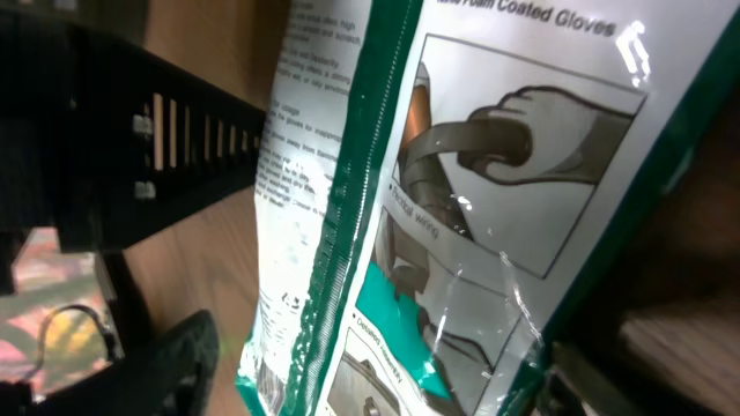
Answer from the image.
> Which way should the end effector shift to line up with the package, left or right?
right
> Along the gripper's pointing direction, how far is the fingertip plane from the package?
18 millimeters
